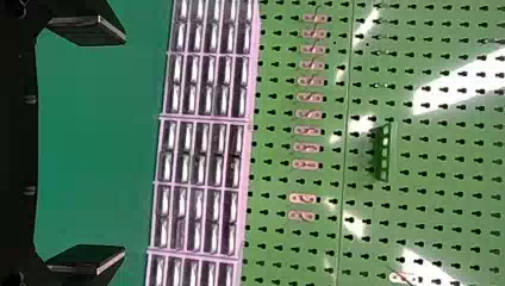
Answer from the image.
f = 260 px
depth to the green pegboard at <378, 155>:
28.7 in
